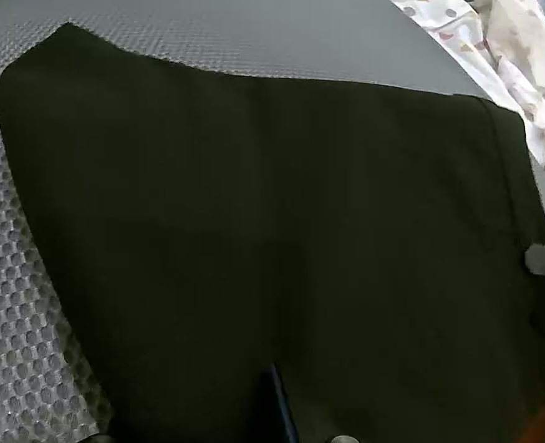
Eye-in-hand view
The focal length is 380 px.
the spot at pixel (98, 200) distance from lens (millimeters) = 130
the spot at pixel (519, 392) distance from lens (millimeters) = 164
farthest of the spot at pixel (287, 355) and the spot at pixel (96, 57) = spot at pixel (96, 57)
camera-to-black pants near (269, 224) distance (millimeters) = 153
depth order the spot at pixel (312, 319) vs the spot at pixel (524, 287) - farther = spot at pixel (524, 287)
the spot at pixel (265, 70) camera distance (millimeters) = 263
